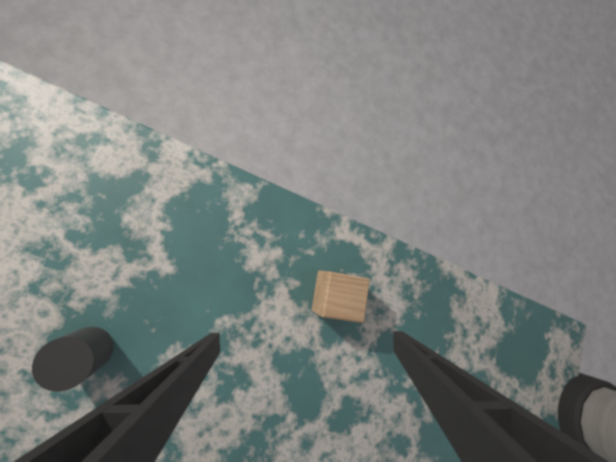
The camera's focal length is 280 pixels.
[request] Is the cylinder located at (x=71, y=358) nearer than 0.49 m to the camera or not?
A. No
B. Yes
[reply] B
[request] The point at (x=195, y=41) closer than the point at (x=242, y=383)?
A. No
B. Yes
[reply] A
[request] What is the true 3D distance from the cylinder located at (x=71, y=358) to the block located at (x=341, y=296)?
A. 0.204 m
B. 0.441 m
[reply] A
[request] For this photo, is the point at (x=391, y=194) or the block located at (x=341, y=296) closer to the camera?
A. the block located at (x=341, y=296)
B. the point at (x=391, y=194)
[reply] A
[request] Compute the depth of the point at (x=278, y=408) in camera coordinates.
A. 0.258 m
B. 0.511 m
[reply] A
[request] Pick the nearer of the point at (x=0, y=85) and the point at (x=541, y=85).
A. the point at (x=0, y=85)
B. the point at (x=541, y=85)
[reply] A
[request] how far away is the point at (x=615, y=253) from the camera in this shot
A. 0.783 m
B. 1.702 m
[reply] B
